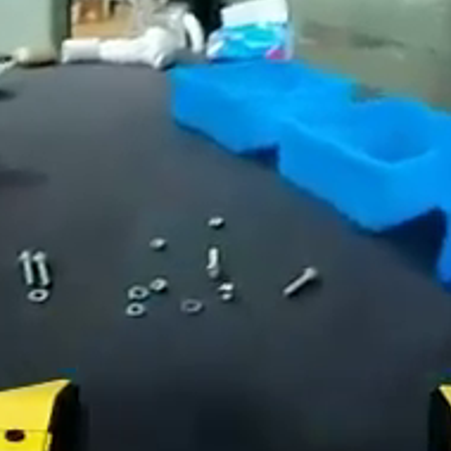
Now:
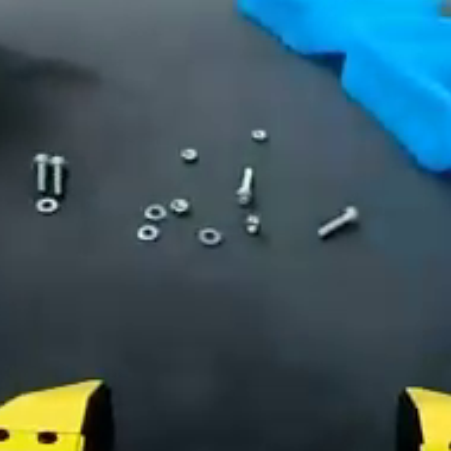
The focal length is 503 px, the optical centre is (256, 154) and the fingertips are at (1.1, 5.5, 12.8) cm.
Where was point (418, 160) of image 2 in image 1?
[359, 224]
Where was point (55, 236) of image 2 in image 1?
[48, 319]
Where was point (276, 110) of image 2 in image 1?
[226, 200]
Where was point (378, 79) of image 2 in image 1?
[311, 158]
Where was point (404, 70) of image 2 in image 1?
[334, 145]
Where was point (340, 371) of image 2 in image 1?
[321, 401]
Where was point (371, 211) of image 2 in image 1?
[327, 270]
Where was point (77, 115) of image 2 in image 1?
[44, 217]
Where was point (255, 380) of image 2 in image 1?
[253, 415]
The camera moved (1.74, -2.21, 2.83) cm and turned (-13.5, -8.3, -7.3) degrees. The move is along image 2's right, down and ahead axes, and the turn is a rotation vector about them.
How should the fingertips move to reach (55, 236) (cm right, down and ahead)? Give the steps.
Match in image 1: (48, 319)
Lens distortion: too large to triangulate
Depth ≈ 20.7 cm
Right of the camera ≈ -8.8 cm
Down from the camera ≈ 3.6 cm
From the fingertips = (right, down, depth) - fingertips = (-8.8, 3.6, 20.7) - (1.1, 5.5, 12.8) = (-9.9, -1.9, 7.9) cm
Would closing now pinch that exact spot? no
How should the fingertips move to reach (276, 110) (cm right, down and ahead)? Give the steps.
Match in image 1: (226, 200)
Lens distortion: small
Corrected for the turn = (226, 200) rotated by (13.5, 8.3, 7.3) degrees = (301, 81)
Parallax in y = 81 - 110 = -29 px
Pixels from centre = 81 - 154 = -73 px
Depth = (focal length * move down - pixels from centre * move ahead) / parallax = (503 * (-2.21) - (-73) * 2.83) / (-29) = (-1111.63 - (-206.59)) / (-29) = -905.04 / (-29) = 31.2 cm
Right of the camera = (x - centre x) * depth / focal length = (276 - 256) * 31.2 / 503 = 1.2 cm
Down from the camera = (y - centre y) * depth / focal length = (110 - 154) * 31.2 / 503 = -2.7 cm
From the fingertips = (right, down, depth) - fingertips = (1.2, -2.7, 31.2) - (1.1, 5.5, 12.8) = (0.1, -8.2, 18.4) cm
Would closing now pinch that exact spot? no
